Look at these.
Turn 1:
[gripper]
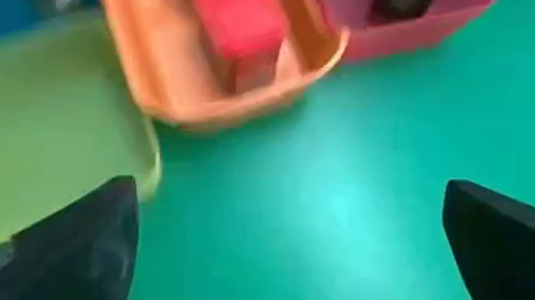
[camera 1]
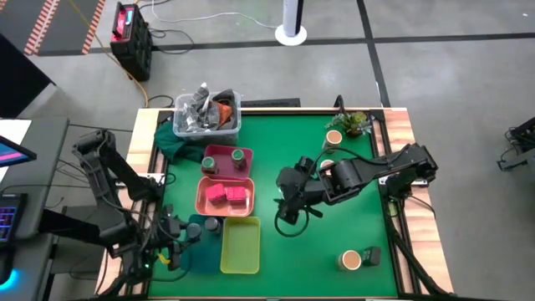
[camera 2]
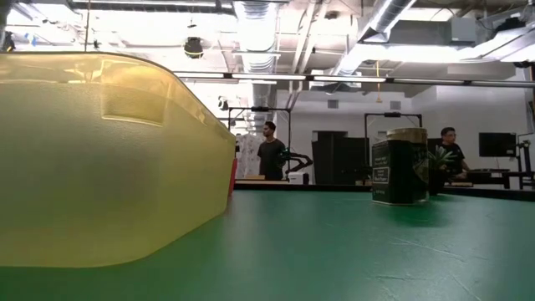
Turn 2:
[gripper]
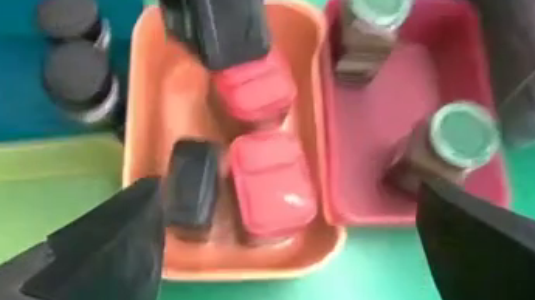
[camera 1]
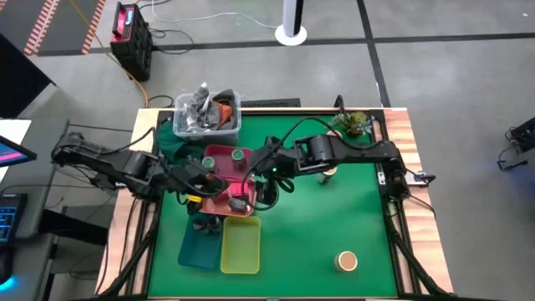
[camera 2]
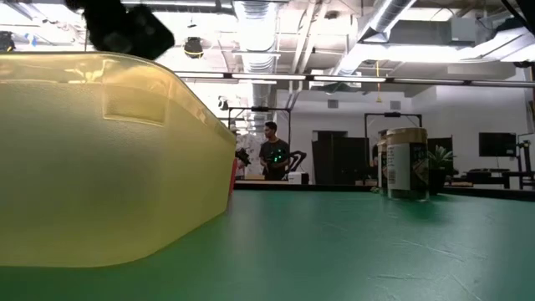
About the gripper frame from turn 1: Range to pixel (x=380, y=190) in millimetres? roughly 388 millimeters
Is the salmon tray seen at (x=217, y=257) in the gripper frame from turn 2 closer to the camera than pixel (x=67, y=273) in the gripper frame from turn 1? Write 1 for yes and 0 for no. 0
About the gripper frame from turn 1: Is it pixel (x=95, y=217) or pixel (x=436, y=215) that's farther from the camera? pixel (x=436, y=215)
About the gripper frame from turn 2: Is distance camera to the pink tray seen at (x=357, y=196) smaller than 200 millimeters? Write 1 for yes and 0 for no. 0
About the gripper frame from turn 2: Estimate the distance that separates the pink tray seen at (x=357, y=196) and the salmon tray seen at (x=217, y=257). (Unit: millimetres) roughly 135 millimeters
